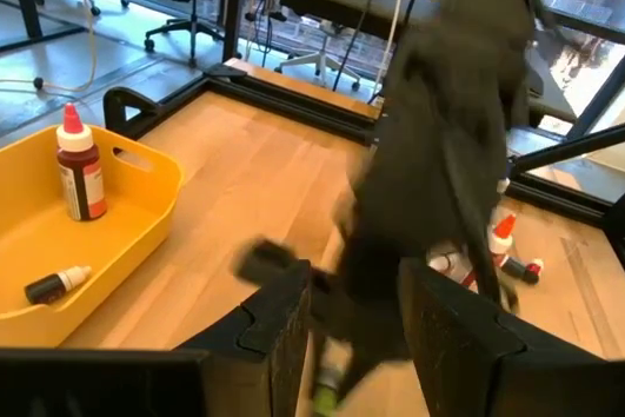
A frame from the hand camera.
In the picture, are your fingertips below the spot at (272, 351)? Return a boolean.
False.
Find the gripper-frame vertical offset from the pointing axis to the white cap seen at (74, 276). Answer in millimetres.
The up/down offset of the white cap seen at (74, 276) from the tool axis, in gripper coordinates, is 110 millimetres down.
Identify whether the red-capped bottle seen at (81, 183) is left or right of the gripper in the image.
Left, as far as I can tell.
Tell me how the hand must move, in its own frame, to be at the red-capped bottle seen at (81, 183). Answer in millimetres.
Shift 231 millimetres to the left, 45 millimetres down and 250 millimetres forward.
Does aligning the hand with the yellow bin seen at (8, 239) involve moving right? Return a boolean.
False
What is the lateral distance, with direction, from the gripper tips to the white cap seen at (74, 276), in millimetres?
It comes to 214 millimetres to the left.
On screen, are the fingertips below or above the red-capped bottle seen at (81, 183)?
The fingertips appear below the red-capped bottle seen at (81, 183) in the photo.
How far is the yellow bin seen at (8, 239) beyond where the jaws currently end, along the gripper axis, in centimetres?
Roughly 21.6 centimetres.
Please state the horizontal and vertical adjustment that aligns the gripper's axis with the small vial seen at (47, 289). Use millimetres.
To line the gripper up with the small vial seen at (47, 289) in its own frame, it should move 225 millimetres to the left and 111 millimetres down.
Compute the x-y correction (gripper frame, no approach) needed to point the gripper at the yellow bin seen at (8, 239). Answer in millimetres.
In the tool frame, pointing the fingers straight at the yellow bin seen at (8, 239) calls for a shift of 287 millimetres to the left and 89 millimetres down.
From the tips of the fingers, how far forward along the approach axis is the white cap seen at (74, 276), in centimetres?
About 18.7 centimetres along the axis.
